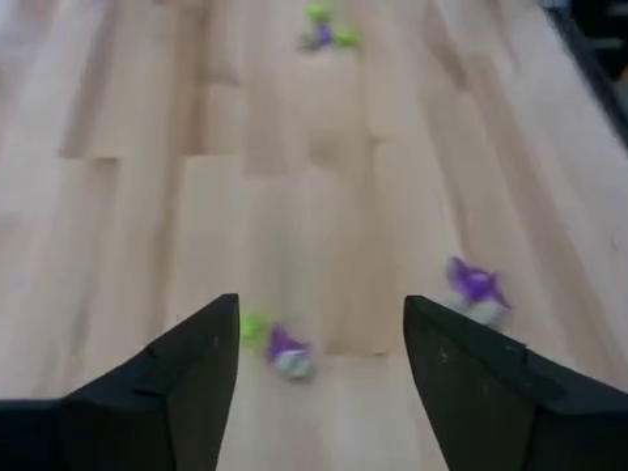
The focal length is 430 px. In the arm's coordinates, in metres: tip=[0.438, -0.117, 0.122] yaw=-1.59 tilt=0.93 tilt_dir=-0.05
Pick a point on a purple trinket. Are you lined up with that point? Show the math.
Purple trinket: pixel (474, 284)
Spot straight below the gripper: (298, 411)
Offset right in the picture ~ 0.102 m
Offset up in the picture ~ 0.067 m
Picture right, in the arm's axes = (cos(yaw), sin(yaw)) = (cos(-1.59), sin(-1.59)) = (-0.019, -1.000)
Picture up, in the arm's axes = (-sin(yaw), cos(yaw)) = (1.000, -0.019)
Move = offset right * picture right + offset up * picture up = 0.102 * (-0.019, -1.000) + 0.067 * (1.000, -0.019) = (0.065, -0.103) m
Target = tip + move = (0.438, -0.117) + (0.065, -0.103) = (0.503, -0.220) m
Distance to move = sqrt(0.065**2 + (-0.103)**2) = 0.122 m
Lined up (within 0.02 m)? 0.122 >= 0.02, so no
